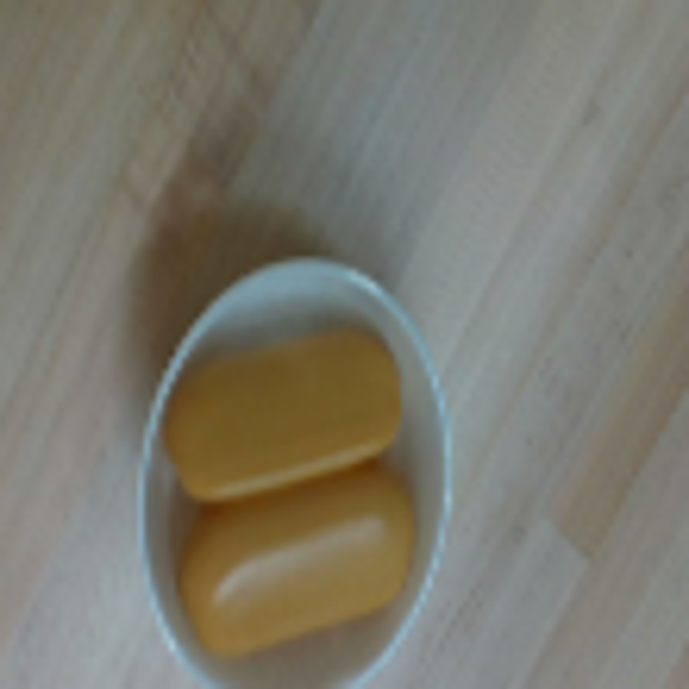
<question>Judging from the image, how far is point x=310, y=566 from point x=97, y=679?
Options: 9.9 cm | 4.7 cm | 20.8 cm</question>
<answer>9.9 cm</answer>
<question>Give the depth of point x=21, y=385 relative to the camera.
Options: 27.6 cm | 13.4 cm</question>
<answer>27.6 cm</answer>
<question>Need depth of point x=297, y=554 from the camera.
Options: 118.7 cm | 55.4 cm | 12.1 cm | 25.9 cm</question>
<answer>25.9 cm</answer>
